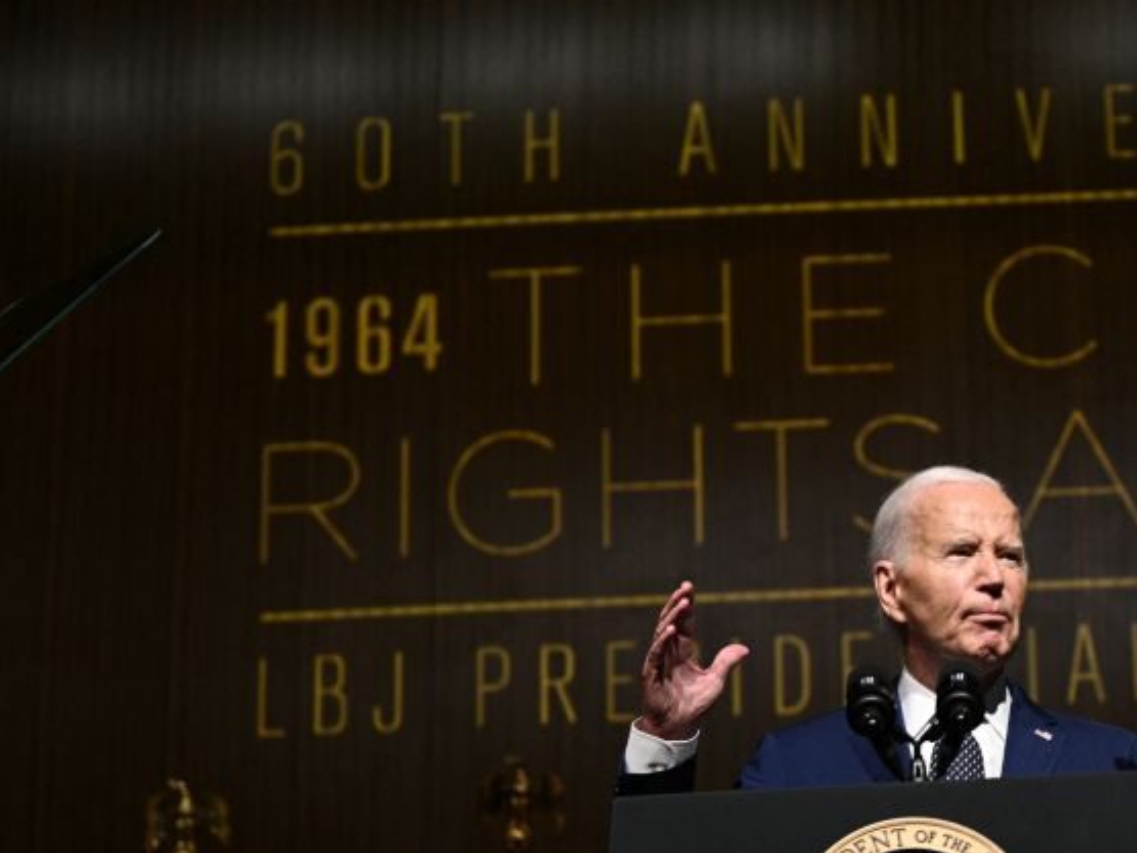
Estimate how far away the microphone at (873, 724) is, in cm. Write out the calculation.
Edge pixels: (869, 670), (899, 780)
True size across the view ~ 13.5 cm
Apparent size = sqrt((899 - 869)**2 + (780 - 670)**2) = 114 px
Focal length ~ 2380 px
Depth = focal length * true size / apparent size = 2380 * 13.5 / 114 = 281.8 cm
